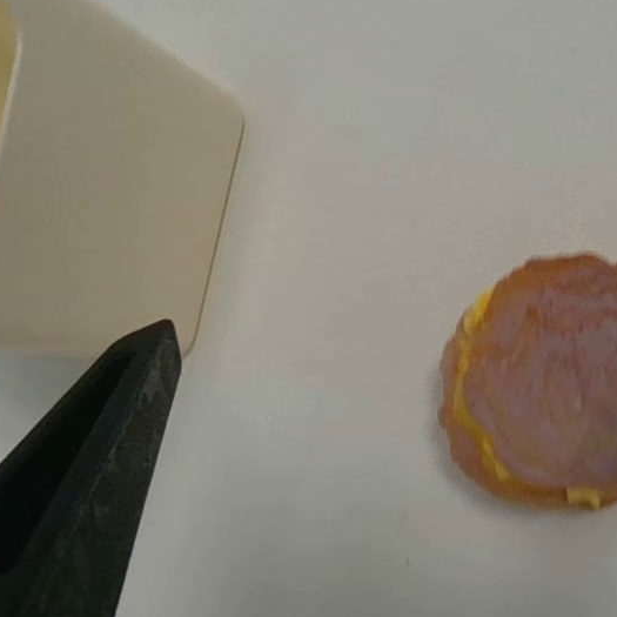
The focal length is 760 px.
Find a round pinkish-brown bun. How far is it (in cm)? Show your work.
Position in the image: (571, 380)
Opposite edges: (567, 256), (567, 509)
Size in the image = 509 - 256 = 253 px
Actual size ≈ 7.0 cm
Distance from the camera = focal length × actual size / size in the image = 760 × 7.0 / 253 = 21.0 cm
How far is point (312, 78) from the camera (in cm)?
30.8
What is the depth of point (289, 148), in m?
0.310
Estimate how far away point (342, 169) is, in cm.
29.8
